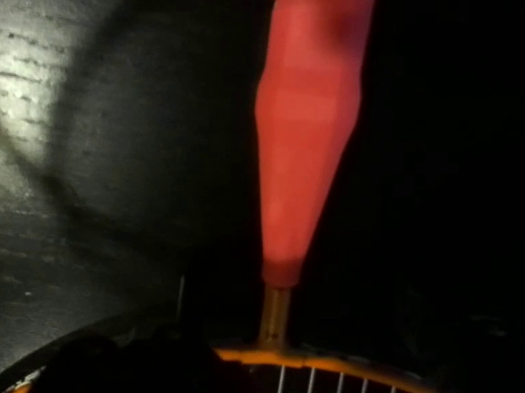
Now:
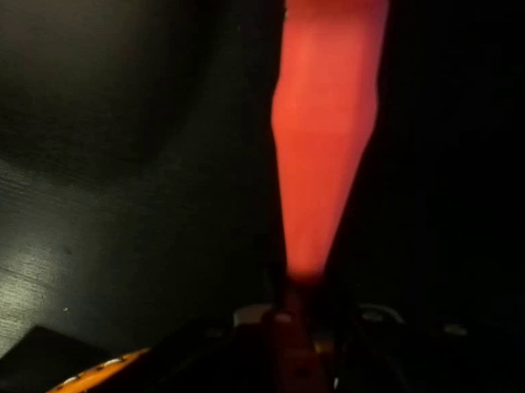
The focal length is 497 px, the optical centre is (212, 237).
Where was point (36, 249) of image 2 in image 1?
out of view
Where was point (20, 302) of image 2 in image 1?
out of view
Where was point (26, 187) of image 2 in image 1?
out of view
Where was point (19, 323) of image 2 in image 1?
out of view
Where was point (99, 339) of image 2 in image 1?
out of view
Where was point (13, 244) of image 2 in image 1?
out of view
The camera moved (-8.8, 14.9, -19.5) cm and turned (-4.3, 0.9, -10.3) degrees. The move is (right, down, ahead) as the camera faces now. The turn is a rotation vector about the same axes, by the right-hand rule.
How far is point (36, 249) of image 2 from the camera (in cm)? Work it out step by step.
Same point in image 1: out of view, so can't triangulate
Depth by eye ≈ 45.5 cm
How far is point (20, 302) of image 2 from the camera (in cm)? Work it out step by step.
Same point in image 1: out of view, so can't triangulate
Depth by eye ≈ 48.1 cm
